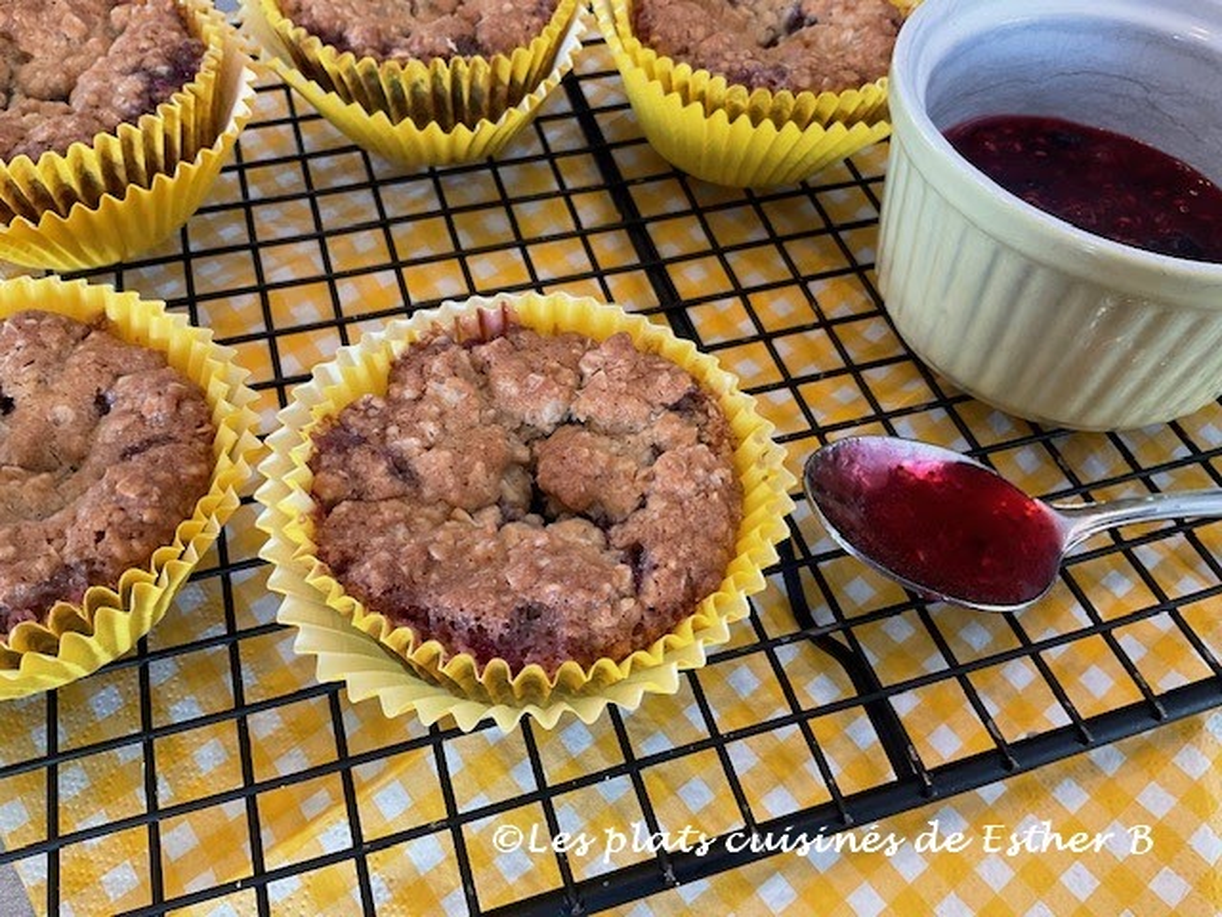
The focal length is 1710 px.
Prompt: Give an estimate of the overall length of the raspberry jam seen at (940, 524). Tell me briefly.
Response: I make the raspberry jam seen at (940, 524) about 41 mm.

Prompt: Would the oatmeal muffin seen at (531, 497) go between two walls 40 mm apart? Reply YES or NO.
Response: NO.

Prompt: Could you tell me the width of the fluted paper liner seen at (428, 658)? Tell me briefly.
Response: The fluted paper liner seen at (428, 658): about 77 mm.

